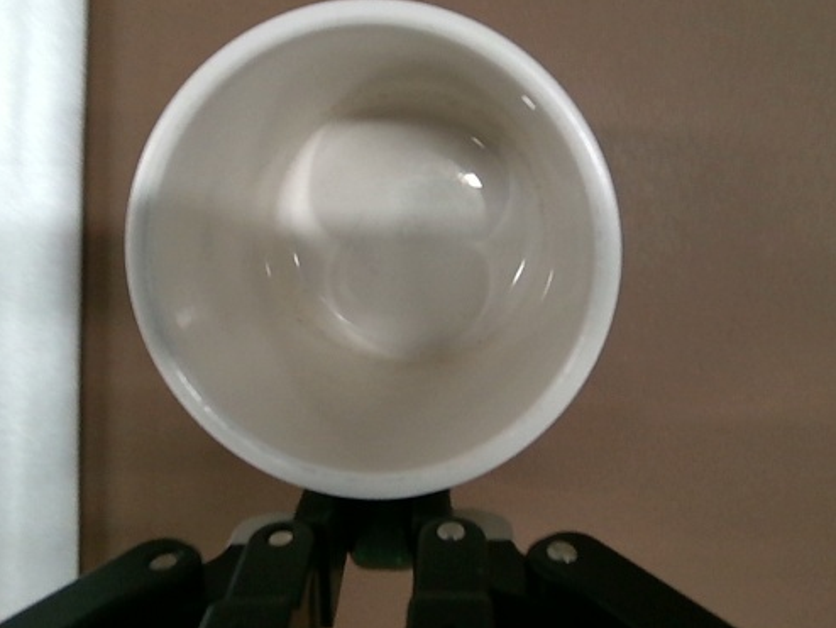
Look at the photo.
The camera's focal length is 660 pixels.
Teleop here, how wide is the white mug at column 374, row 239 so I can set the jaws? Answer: Edge to edge, the white mug at column 374, row 239 spans 95mm.
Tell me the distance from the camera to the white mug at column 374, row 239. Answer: The range from the camera to the white mug at column 374, row 239 is 194mm.
